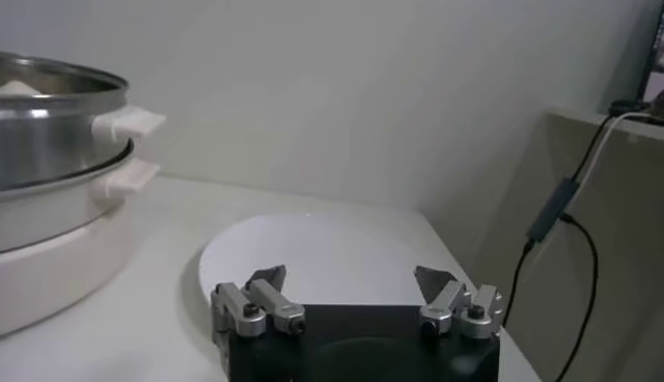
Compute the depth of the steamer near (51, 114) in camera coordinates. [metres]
0.276 metres

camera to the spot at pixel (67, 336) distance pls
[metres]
0.325 metres

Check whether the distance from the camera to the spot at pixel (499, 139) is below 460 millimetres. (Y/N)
N

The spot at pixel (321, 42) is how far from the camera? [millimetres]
635 millimetres

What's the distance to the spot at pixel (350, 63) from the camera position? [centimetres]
65.4 centimetres

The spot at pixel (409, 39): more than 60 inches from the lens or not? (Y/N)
N

